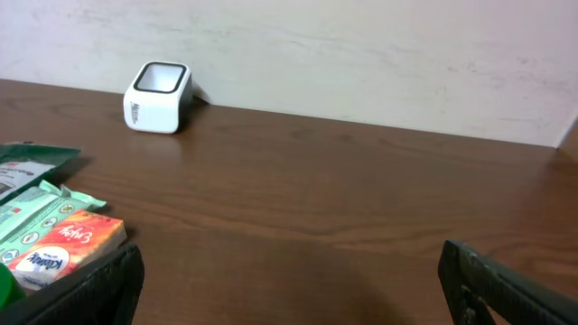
Operator: Robot self-check: advance 8 centimetres in gripper direction; still short of the red packet @ (88,234)? Answer in JSON.
Robot: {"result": true}
Operator: Is the red packet @ (88,234) left or right of the robot hand? Answer in JSON.
Robot: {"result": "left"}
